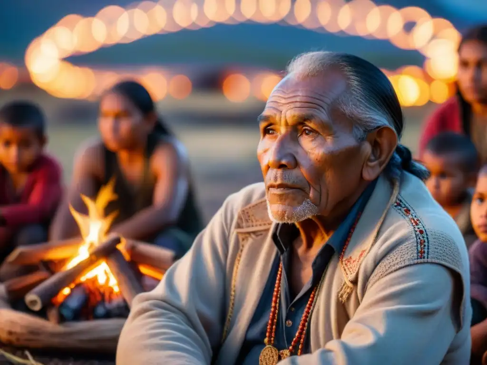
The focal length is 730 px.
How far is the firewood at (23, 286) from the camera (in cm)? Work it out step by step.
Edge pixels: (0, 292), (50, 275)
Actual size ≈ 29.1 cm
Size in pixels = √((50 - 0)² + (292 - 275)²) = 53 px
Distance from the camera = focal length · actual size / size in pixels = 730 · 29.1 / 53 = 400.8 cm
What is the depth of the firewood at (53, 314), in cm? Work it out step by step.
Edge pixels: (53, 305), (53, 323)
Actual size ≈ 9.1 cm
Size in pixels = 323 - 305 = 18 px
Distance from the camera = focal length · actual size / size in pixels = 730 · 9.1 / 18 = 369.1 cm
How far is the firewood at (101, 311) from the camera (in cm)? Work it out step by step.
Edge pixels: (101, 301), (101, 318)
Actual size ≈ 8.7 cm
Size in pixels = 318 - 301 = 17 px
Distance from the camera = focal length · actual size / size in pixels = 730 · 8.7 / 17 = 373.6 cm
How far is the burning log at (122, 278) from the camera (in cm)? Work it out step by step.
Edge pixels: (111, 253), (135, 297)
Actual size ≈ 25.3 cm
Size in pixels = √((135 - 111)² + (297 - 253)²) = 50 px
Distance from the camera = focal length · actual size / size in pixels = 730 · 25.3 / 50 = 369.4 cm
